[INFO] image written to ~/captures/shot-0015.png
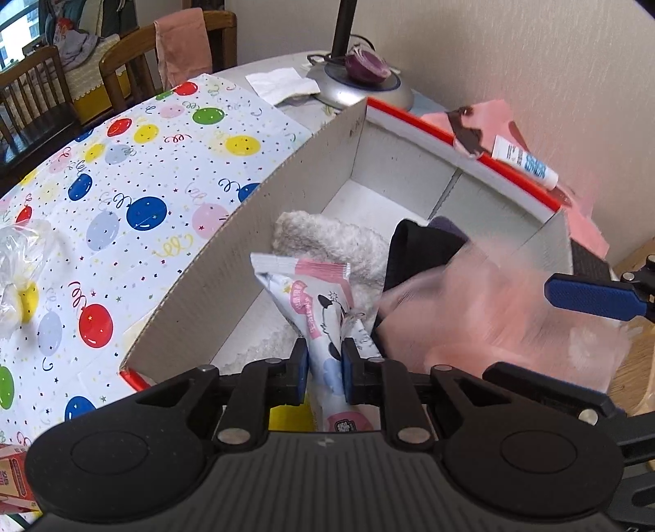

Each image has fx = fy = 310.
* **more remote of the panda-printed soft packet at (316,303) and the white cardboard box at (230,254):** The white cardboard box
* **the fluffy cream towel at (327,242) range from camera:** 21.5 cm
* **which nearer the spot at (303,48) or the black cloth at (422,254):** The black cloth at (422,254)
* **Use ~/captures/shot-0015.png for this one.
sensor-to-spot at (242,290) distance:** 20.9 cm
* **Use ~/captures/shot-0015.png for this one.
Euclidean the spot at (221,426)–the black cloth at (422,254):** 16.3 cm
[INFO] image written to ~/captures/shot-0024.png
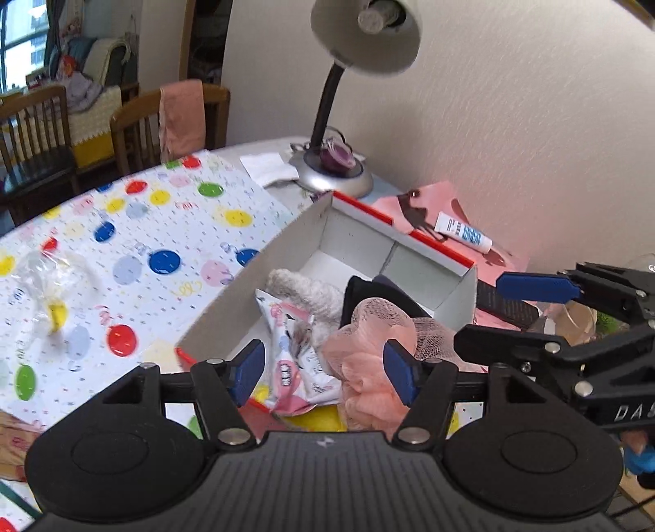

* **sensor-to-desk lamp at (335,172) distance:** 55.4 cm
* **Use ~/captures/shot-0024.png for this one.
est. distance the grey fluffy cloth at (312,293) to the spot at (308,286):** 0.8 cm
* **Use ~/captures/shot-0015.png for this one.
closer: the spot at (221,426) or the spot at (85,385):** The spot at (221,426)
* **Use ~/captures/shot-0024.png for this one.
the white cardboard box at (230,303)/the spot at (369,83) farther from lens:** The spot at (369,83)
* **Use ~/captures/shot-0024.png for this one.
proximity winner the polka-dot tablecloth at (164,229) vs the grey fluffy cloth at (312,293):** The grey fluffy cloth
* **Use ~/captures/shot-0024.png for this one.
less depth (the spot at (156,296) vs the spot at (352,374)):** The spot at (352,374)
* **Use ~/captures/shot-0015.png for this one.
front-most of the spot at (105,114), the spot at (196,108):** The spot at (196,108)
